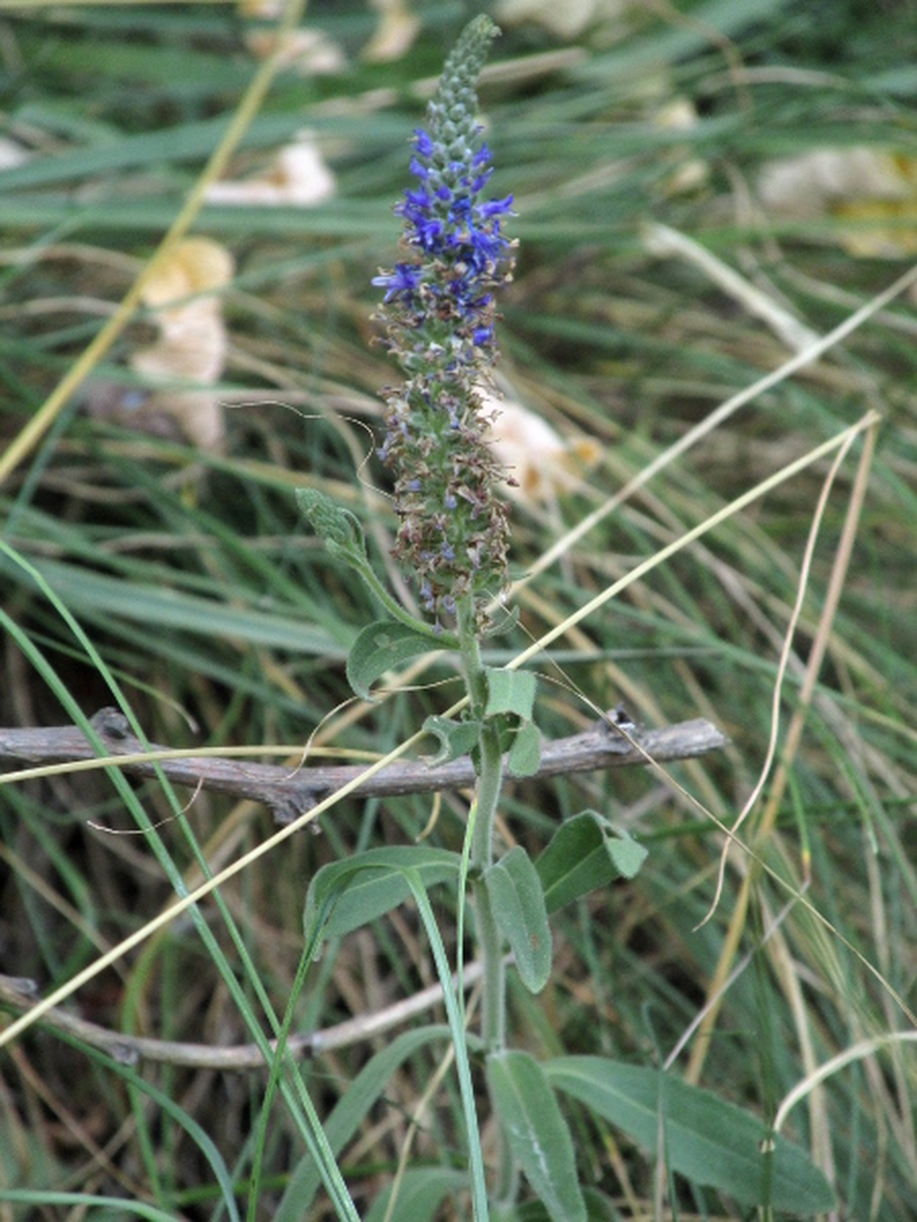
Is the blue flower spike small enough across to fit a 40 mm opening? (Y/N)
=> Y
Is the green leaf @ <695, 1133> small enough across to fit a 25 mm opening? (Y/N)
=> Y
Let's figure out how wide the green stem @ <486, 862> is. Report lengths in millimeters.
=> 3 mm
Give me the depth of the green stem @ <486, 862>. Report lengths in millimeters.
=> 294 mm
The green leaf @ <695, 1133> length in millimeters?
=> 49 mm
